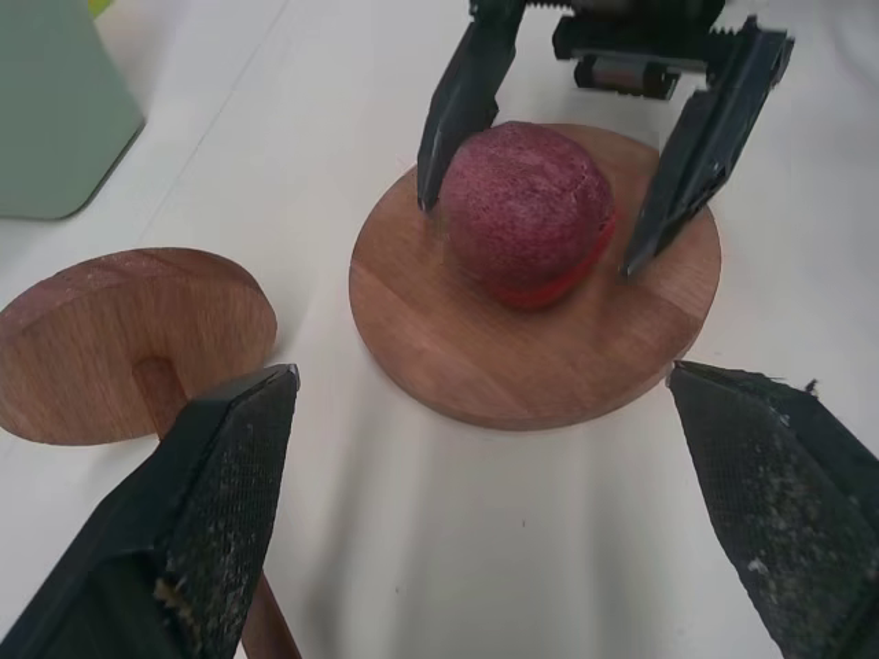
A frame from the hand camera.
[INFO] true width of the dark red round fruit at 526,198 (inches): 2
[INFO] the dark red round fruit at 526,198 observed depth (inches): 6
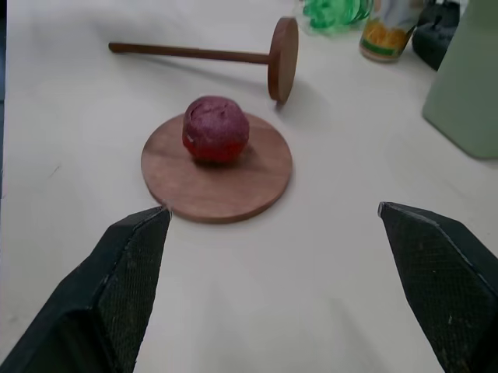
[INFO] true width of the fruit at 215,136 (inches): 2
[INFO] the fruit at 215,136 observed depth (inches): 10
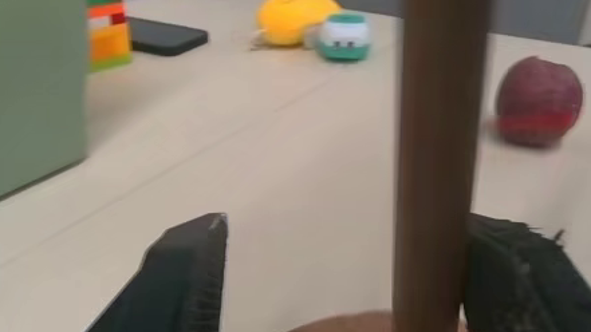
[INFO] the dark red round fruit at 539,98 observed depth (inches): 13
